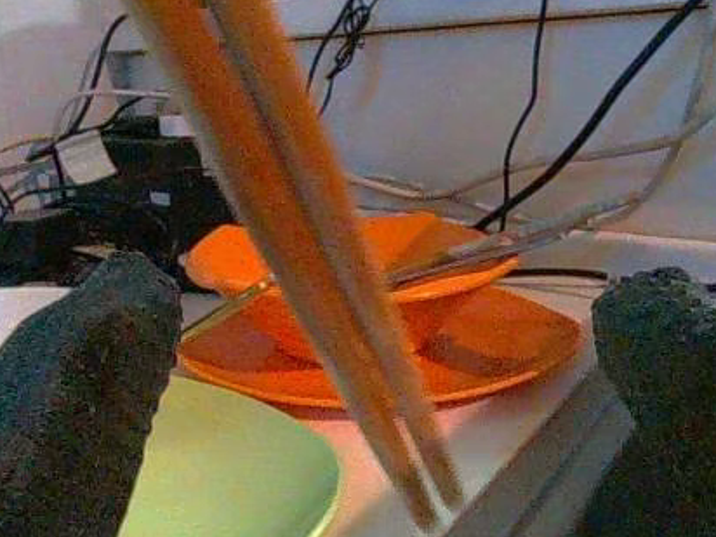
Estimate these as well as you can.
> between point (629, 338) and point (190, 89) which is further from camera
point (629, 338)
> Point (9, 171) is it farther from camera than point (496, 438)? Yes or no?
yes
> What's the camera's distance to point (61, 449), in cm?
around 6.7 cm
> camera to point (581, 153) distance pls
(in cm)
around 47.7 cm
